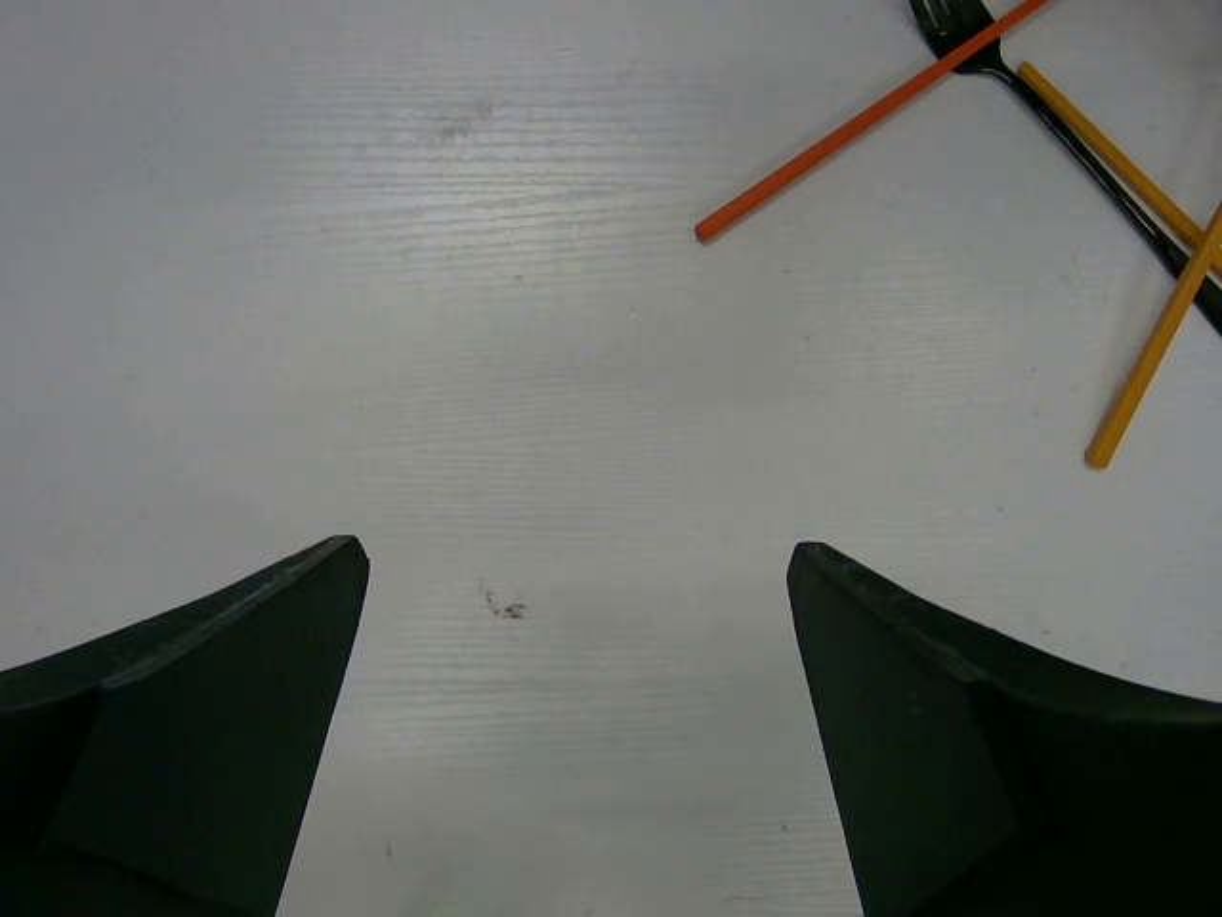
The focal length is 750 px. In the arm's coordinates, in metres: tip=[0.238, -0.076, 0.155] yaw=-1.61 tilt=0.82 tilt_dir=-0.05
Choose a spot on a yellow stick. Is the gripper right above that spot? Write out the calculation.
Yellow stick: at (1177, 306)
Going straight down, the gripper lands at: (583, 489)
Offset right in the picture ≈ 0.223 m
Offset up in the picture ≈ 0.071 m
Picture right, in the arm's axes = (cos(yaw), sin(yaw)) = (cos(-1.61), sin(-1.61)) = (-0.039, -0.999)
Picture up, in the arm's axes = (-sin(yaw), cos(yaw)) = (0.999, -0.039)
Move = offset right × picture right + offset up × picture up = 0.223 × (-0.039, -0.999) + 0.071 × (0.999, -0.039) = (0.062, -0.226) m
Goal = tip + move = (0.238, -0.076) + (0.062, -0.226) = (0.300, -0.302) m
Distance to move = √(0.062² + (-0.226)²) = 0.234 m
Lined up (within 0.02 m)? 0.234 ≥ 0.02, so no
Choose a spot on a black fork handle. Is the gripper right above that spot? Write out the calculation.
Black fork handle: at (1169, 253)
Going straight down, the gripper lands at: (583, 489)
Offset right in the picture ≈ 0.221 m
Offset up in the picture ≈ 0.091 m
Picture right, in the arm's axes = (cos(yaw), sin(yaw)) = (cos(-1.61), sin(-1.61)) = (-0.039, -0.999)
Picture up, in the arm's axes = (-sin(yaw), cos(yaw)) = (0.999, -0.039)
Move = offset right × picture right + offset up × picture up = 0.221 × (-0.039, -0.999) + 0.091 × (0.999, -0.039) = (0.082, -0.224) m
Goal = tip + move = (0.238, -0.076) + (0.082, -0.224) = (0.320, -0.300) m
Distance to move = √(0.082² + (-0.224)²) = 0.239 m
Lined up (within 0.02 m)? 0.239 ≥ 0.02, so no
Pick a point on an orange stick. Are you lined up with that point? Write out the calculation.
Orange stick: at (757, 195)
Going straight down, the gripper lands at: (583, 489)
Offset right in the picture ≈ 0.065 m
Offset up in the picture ≈ 0.111 m
Picture right, in the arm's axes = (cos(yaw), sin(yaw)) = (cos(-1.61), sin(-1.61)) = (-0.039, -0.999)
Picture up, in the arm's axes = (-sin(yaw), cos(yaw)) = (0.999, -0.039)
Move = offset right × picture right + offset up × picture up = 0.065 × (-0.039, -0.999) + 0.111 × (0.999, -0.039) = (0.108, -0.069) m
Goal = tip + move = (0.238, -0.076) + (0.108, -0.069) = (0.346, -0.145) m
Distance to move = √(0.108² + (-0.069)²) = 0.128 m
Lined up (within 0.02 m)? 0.128 ≥ 0.02, so no
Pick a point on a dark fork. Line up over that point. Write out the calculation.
Dark fork: at (951, 33)
Going straight down, the gripper lands at: (583, 489)
Offset right in the picture ≈ 0.135 m
Offset up in the picture ≈ 0.168 m
Picture right, in the arm's axes = (cos(yaw), sin(yaw)) = (cos(-1.61), sin(-1.61)) = (-0.039, -0.999)
Picture up, in the arm's axes = (-sin(yaw), cos(yaw)) = (0.999, -0.039)
Move = offset right × picture right + offset up × picture up = 0.135 × (-0.039, -0.999) + 0.168 × (0.999, -0.039) = (0.163, -0.141) m
Goal = tip + move = (0.238, -0.076) + (0.163, -0.141) = (0.401, -0.217) m
Distance to move = √(0.163² + (-0.141)²) = 0.216 m
Already lined up (within 0.02 m)? 0.216 ≥ 0.02, so no
